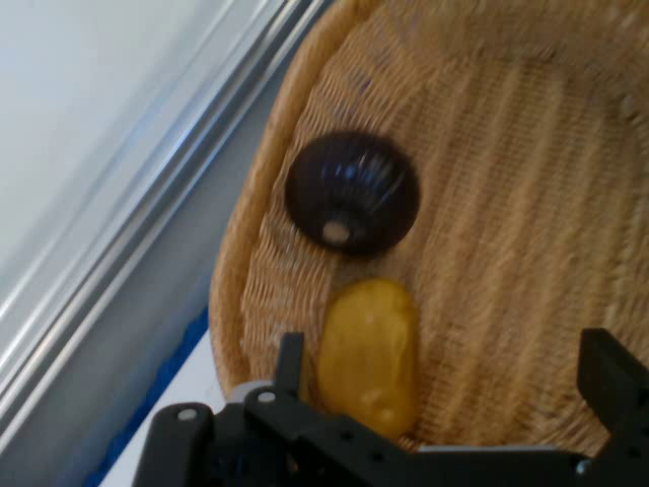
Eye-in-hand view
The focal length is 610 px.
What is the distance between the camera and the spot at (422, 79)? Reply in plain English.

Around 42.3 cm.

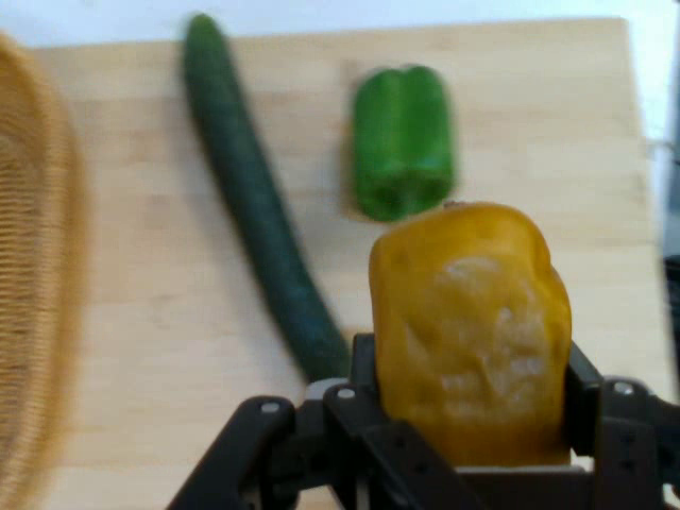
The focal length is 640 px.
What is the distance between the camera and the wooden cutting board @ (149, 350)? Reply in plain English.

Around 39.1 cm.

